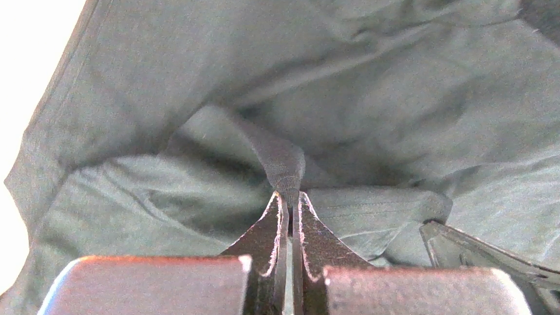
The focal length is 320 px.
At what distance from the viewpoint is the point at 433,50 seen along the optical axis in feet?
0.703

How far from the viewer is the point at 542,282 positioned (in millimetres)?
154

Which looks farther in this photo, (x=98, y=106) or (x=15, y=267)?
(x=15, y=267)

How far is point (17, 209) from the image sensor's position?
0.701 ft

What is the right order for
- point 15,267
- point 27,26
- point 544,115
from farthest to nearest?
point 15,267
point 544,115
point 27,26

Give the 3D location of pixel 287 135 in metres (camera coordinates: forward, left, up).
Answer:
(0.233, -0.006, 0.016)

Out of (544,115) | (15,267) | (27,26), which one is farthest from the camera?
(15,267)

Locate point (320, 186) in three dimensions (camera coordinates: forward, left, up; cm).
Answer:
(23.1, -3.0, -2.1)

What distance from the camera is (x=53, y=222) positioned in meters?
0.214

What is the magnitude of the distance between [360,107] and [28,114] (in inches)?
8.43

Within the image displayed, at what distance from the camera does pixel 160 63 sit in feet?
0.647

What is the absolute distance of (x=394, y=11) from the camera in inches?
8.08

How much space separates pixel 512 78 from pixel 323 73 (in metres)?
0.126

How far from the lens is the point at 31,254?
21.9 centimetres

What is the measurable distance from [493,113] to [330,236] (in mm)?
190

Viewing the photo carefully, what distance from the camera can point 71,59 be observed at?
186 mm

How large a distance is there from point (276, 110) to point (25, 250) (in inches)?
7.95

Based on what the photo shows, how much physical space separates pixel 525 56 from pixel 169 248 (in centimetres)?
27.8

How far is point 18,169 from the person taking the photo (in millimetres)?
204

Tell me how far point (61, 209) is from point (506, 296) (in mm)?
248

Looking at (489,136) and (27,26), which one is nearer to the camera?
(27,26)

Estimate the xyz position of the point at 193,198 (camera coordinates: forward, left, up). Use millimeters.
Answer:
(220, 59, -29)

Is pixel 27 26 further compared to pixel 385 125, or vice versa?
pixel 385 125
